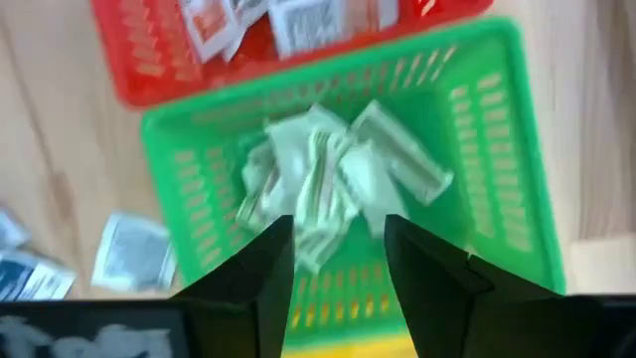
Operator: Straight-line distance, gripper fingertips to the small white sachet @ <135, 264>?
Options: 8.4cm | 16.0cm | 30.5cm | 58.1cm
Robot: 16.0cm
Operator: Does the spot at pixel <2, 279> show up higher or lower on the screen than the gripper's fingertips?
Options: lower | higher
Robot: lower
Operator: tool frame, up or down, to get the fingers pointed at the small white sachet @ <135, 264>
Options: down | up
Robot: down
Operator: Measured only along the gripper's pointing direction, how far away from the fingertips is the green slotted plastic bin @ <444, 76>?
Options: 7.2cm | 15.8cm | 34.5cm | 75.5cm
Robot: 7.2cm
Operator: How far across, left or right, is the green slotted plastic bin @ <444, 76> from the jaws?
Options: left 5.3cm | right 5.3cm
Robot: right 5.3cm
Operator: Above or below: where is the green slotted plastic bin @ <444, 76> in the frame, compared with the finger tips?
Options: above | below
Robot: above
